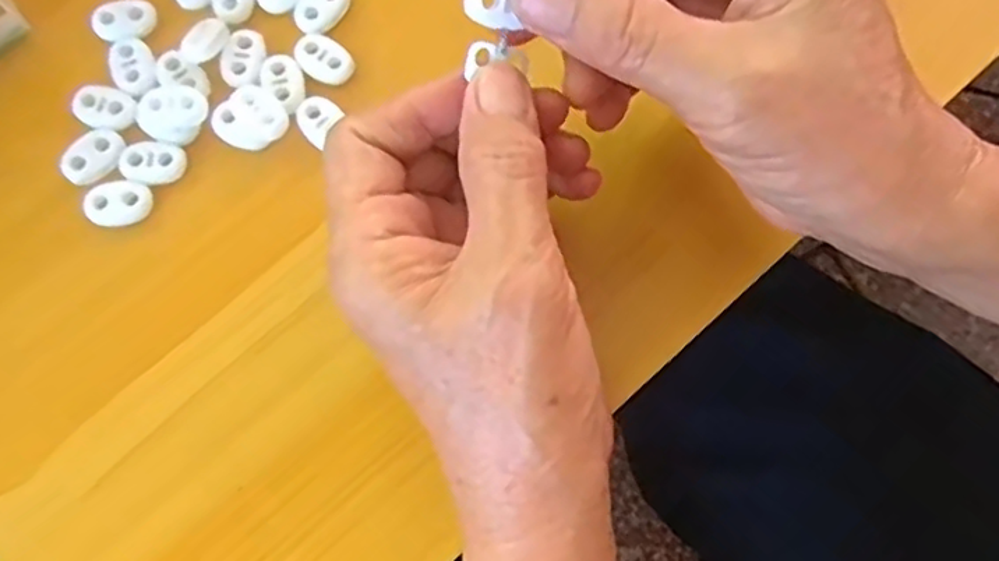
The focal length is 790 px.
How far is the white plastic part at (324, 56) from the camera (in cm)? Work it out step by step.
Edge pixels: (297, 41), (350, 77)
Physical size ≈ 2.3 cm
Size in the image = sqrt((350 - 297)^2 + (77 - 41)^2) = 64 px
Distance = focal length * physical size / size in the image = 790 * 2.3 / 64 = 28.4 cm
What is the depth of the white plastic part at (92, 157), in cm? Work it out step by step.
Edge pixels: (66, 178), (119, 135)
Physical size ≈ 2.4 cm
Size in the image = sqrt((119 - 66)^2 + (178 - 135)^2) = 68 px
Distance = focal length * physical size / size in the image = 790 * 2.4 / 68 = 27.9 cm
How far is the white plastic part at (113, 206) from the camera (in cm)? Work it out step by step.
Edge pixels: (82, 207), (153, 200)
Physical size ≈ 2.5 cm
Size in the image = sqrt((153 - 82)^2 + (207 - 200)^2) = 71 px
Distance = focal length * physical size / size in the image = 790 * 2.5 / 71 = 27.8 cm
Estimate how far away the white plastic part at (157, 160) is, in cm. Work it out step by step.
Edge pixels: (119, 159), (187, 168)
Physical size ≈ 2.4 cm
Size in the image = sqrt((187 - 119)^2 + (168 - 159)^2) = 69 px
Distance = focal length * physical size / size in the image = 790 * 2.4 / 69 = 27.5 cm
